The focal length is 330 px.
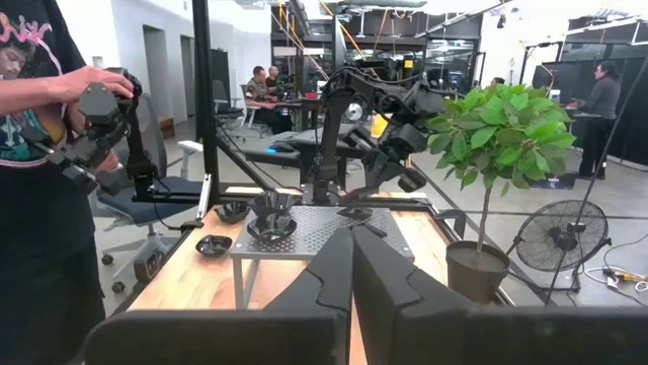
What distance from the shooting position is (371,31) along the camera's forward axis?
5.138 metres

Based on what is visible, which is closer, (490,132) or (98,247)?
(490,132)

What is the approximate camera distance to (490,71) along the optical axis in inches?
197.29

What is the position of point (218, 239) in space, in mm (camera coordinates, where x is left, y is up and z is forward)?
(258, -138, 828)

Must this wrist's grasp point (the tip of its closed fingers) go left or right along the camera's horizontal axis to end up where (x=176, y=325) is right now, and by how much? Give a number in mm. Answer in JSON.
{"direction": "left", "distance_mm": 26}

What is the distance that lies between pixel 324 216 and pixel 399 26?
5231mm

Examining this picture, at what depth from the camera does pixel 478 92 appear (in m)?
0.530

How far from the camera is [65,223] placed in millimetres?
676

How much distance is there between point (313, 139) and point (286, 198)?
0.836 m

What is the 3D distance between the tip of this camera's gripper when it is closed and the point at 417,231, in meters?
0.897

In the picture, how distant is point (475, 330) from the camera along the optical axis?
0.038 metres

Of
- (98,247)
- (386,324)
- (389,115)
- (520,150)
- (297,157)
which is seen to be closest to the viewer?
(386,324)

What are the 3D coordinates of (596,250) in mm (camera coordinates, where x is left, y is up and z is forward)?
(-1725, -411, 2029)

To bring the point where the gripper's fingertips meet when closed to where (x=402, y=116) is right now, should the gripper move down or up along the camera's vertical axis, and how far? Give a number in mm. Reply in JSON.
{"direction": "up", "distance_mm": 153}

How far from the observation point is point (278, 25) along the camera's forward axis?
517.6 centimetres

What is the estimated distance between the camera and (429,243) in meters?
0.886

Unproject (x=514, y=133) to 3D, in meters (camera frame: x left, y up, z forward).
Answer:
(-0.281, 0.075, 0.473)

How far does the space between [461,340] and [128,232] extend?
9.402ft

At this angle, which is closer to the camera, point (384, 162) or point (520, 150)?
point (520, 150)

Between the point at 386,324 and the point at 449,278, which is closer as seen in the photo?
the point at 386,324

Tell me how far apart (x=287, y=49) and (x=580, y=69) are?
13.164 ft

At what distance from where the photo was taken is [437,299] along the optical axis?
0.062 meters

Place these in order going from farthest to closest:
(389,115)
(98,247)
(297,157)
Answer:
(98,247) > (297,157) > (389,115)

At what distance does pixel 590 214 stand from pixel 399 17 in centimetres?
414.9

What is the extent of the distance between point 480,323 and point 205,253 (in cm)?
80.8

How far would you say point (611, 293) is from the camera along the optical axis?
2.079 metres

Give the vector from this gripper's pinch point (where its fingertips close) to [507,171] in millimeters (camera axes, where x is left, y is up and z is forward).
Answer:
(-282, 39, 402)
